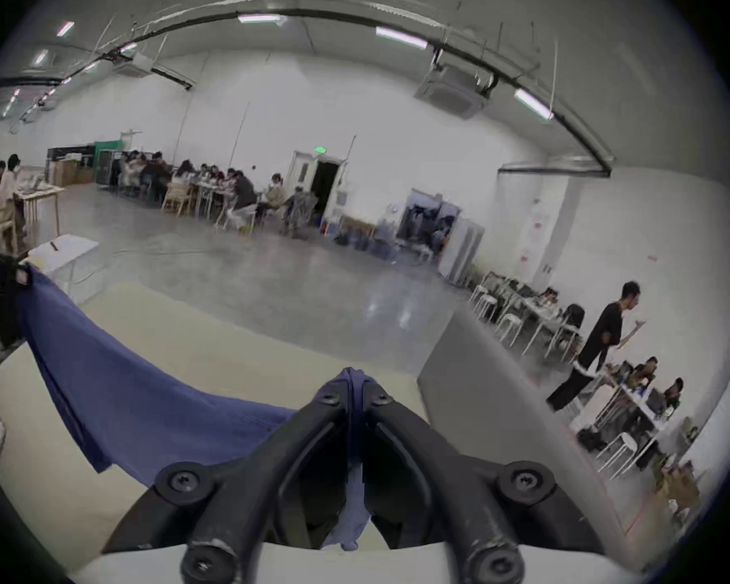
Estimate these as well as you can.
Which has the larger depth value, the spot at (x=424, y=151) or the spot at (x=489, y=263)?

the spot at (x=489, y=263)

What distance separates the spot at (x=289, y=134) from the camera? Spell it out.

eighteen feet

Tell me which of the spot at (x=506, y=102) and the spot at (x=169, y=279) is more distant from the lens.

the spot at (x=506, y=102)

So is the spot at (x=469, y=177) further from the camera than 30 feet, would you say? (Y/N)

N

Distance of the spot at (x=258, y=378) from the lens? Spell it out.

three feet

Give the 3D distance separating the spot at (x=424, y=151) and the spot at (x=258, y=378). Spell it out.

twenty-three feet

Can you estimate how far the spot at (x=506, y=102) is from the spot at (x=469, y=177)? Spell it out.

eight feet

